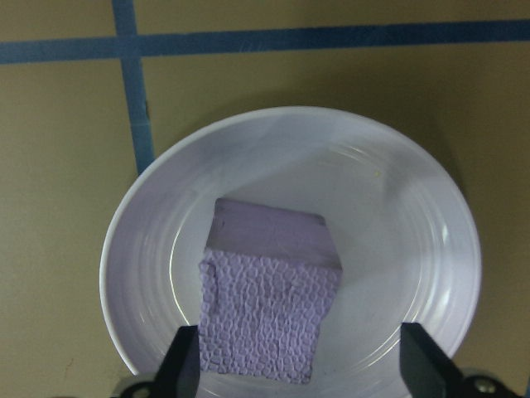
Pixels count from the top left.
> Determine whether the purple block is narrower than 80 millimeters.
Yes
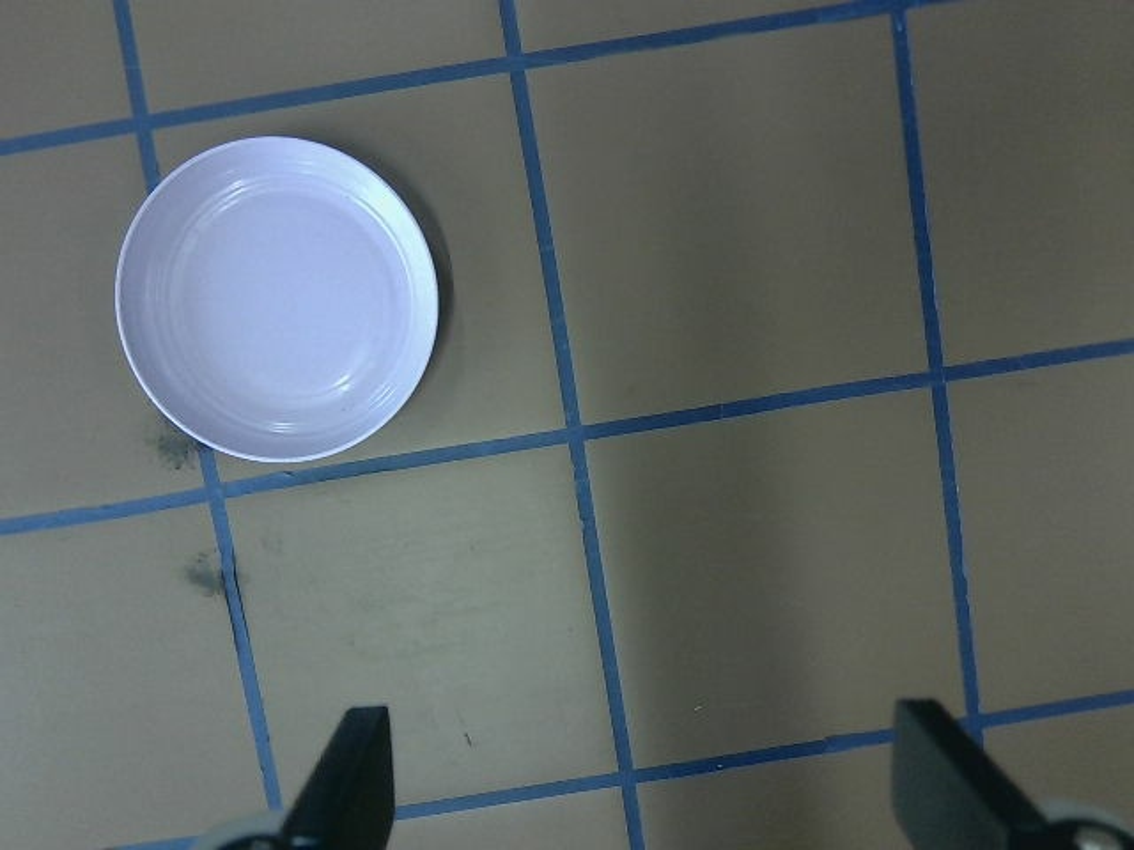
> Determine whether the lavender plate is narrower than 300 millimeters.
Yes
